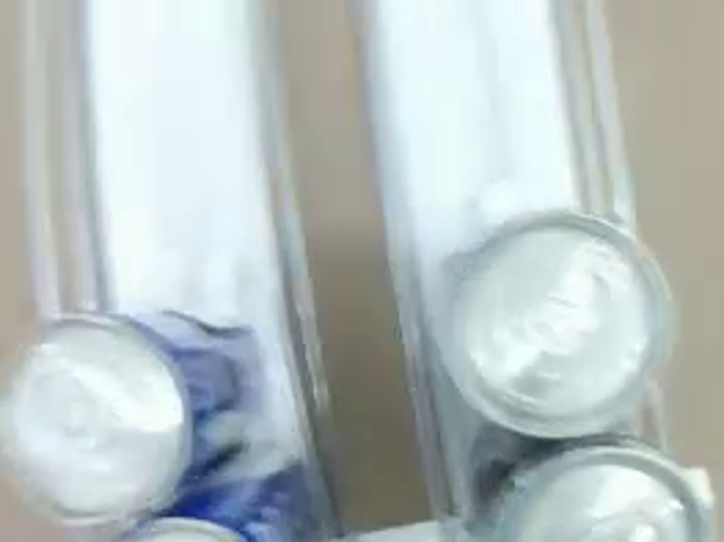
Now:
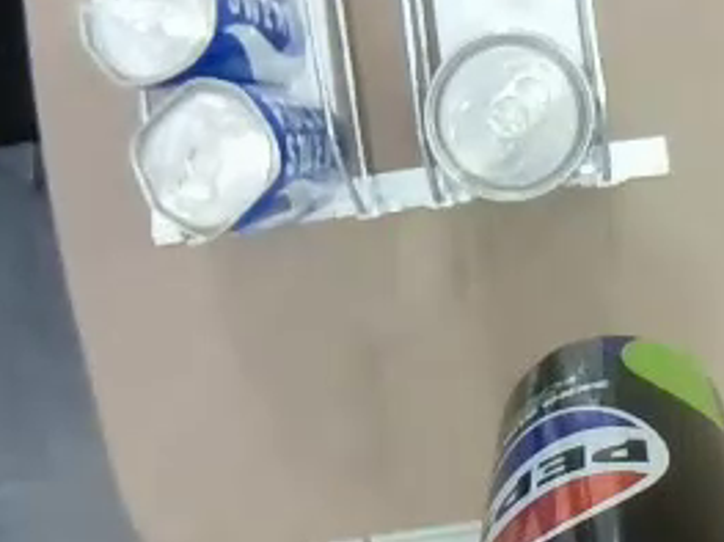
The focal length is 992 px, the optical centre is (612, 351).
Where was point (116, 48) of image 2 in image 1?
[49, 469]
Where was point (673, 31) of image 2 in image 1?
[712, 340]
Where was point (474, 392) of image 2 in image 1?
out of view
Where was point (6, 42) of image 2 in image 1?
out of view
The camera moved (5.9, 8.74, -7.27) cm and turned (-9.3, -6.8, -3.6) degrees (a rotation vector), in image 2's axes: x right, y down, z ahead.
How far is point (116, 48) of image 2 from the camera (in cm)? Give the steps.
Same point in image 1: (49, 469)
Lens distortion: too large to triangulate
Depth by eye ≈ 30.1 cm
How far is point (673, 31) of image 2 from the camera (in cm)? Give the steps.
Same point in image 1: (712, 340)
Lens distortion: too large to triangulate
Depth by eye ≈ 45.2 cm
